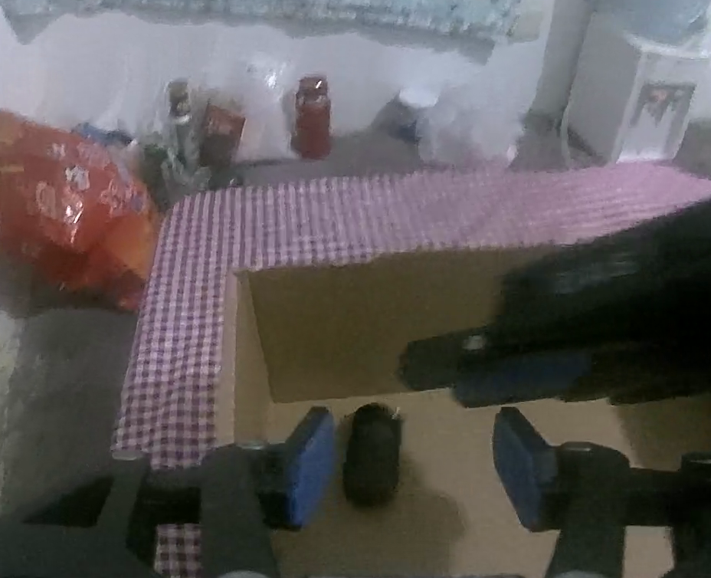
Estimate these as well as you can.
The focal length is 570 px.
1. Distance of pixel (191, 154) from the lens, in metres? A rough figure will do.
1.3 m.
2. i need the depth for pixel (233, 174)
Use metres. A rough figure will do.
1.3 m.
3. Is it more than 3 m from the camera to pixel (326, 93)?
Nope.
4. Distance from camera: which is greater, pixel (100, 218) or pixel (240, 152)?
Pixel (240, 152).
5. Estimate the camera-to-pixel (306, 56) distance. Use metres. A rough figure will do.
1.3 m.
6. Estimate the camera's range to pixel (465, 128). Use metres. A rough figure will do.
1.4 m.
